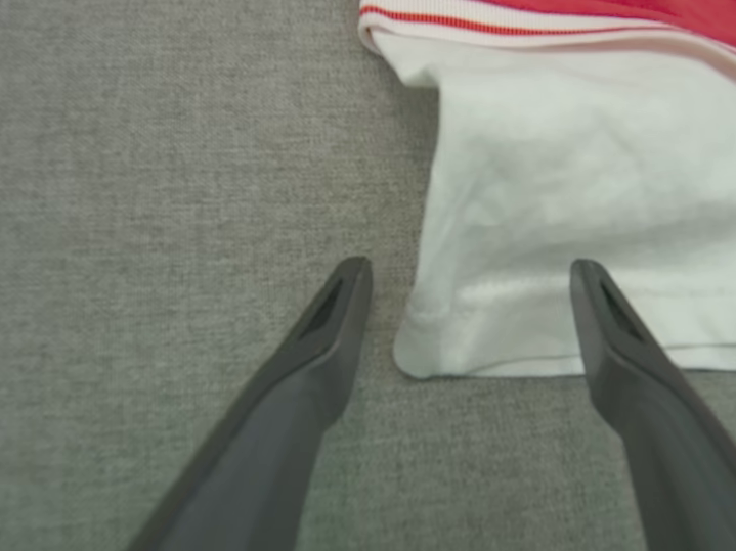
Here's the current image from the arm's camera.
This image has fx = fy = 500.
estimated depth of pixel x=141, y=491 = 99 millimetres
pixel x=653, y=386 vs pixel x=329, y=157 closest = pixel x=653, y=386
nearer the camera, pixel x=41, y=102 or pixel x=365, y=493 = pixel x=365, y=493
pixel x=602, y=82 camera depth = 98 millimetres
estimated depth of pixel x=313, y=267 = 112 millimetres
